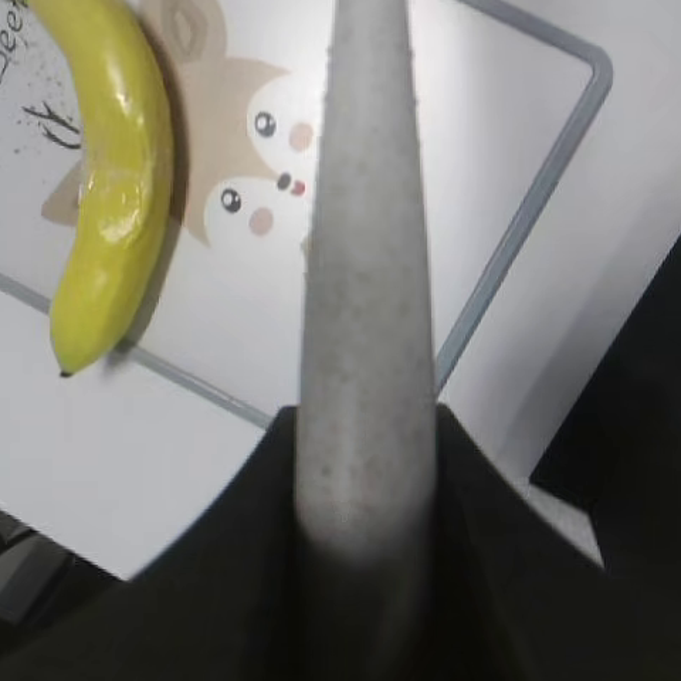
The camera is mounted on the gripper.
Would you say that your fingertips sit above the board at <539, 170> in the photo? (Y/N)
N.
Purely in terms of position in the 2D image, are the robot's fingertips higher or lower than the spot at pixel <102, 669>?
Higher.
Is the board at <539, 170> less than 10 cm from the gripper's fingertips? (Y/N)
N.
